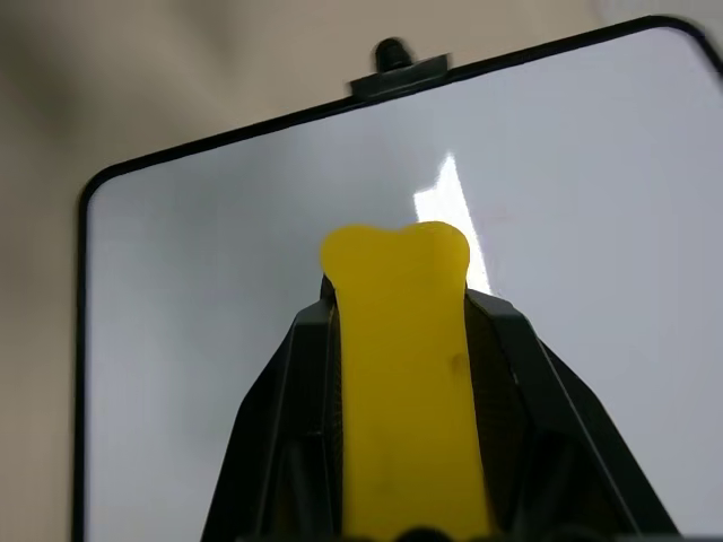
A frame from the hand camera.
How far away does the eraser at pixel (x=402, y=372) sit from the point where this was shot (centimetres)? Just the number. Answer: 7.8
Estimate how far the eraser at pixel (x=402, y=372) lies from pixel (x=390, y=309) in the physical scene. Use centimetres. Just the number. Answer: 1.2
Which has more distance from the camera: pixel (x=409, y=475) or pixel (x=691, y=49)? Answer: pixel (x=691, y=49)
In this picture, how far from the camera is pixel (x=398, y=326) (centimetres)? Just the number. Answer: 8.2
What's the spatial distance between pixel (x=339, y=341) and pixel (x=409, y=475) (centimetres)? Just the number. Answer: 2.8
